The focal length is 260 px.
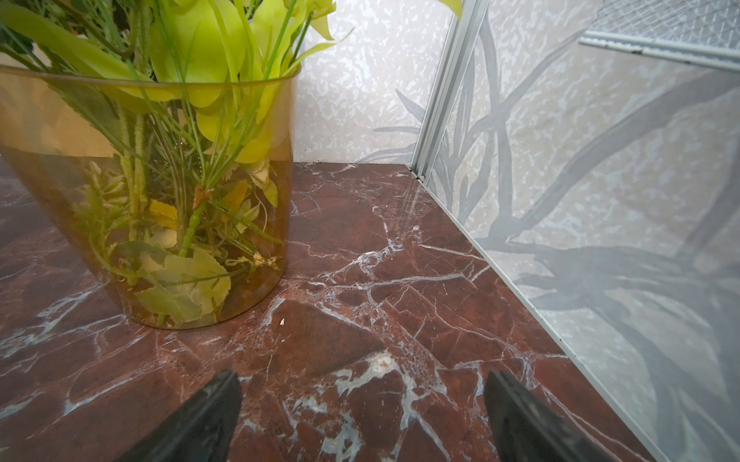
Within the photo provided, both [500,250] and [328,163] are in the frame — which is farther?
[328,163]

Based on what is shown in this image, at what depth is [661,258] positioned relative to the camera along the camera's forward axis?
23.2 centimetres

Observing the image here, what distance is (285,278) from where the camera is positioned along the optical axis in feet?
0.83

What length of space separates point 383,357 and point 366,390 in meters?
0.03

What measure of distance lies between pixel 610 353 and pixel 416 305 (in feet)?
0.70

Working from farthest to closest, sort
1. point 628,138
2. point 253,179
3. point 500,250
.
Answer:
point 500,250
point 628,138
point 253,179

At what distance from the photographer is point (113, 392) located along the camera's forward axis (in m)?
0.16

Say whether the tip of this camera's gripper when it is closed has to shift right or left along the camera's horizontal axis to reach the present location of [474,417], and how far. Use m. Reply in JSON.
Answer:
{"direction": "right", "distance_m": 0.082}

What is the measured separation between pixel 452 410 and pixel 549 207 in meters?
0.26

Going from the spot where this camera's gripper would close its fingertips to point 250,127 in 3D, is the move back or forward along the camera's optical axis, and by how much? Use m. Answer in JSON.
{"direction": "forward", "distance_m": 0.043}

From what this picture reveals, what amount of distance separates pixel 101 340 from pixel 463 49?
54.1cm

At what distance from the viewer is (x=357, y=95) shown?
44.1 cm

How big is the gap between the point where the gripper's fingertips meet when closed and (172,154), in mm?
129

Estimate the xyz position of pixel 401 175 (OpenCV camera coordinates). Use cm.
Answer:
(7.0, -9.4, 45.8)

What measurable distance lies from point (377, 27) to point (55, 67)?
0.39m

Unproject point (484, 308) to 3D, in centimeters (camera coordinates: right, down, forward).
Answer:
(12.6, 7.2, 26.6)

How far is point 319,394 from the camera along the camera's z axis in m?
0.18

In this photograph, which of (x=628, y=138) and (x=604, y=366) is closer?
(x=628, y=138)

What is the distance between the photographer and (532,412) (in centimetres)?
7.1

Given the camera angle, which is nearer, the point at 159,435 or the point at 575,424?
the point at 159,435

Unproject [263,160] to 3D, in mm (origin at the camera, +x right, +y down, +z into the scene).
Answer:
(-59, -41, 157)

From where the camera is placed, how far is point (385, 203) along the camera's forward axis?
38.4 centimetres

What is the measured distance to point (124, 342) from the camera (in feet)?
0.61

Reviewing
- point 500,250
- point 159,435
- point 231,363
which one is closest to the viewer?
point 159,435

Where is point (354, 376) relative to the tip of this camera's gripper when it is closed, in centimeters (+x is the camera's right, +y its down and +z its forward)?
(-0.6, 5.0, 10.0)

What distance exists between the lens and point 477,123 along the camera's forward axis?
0.42 metres
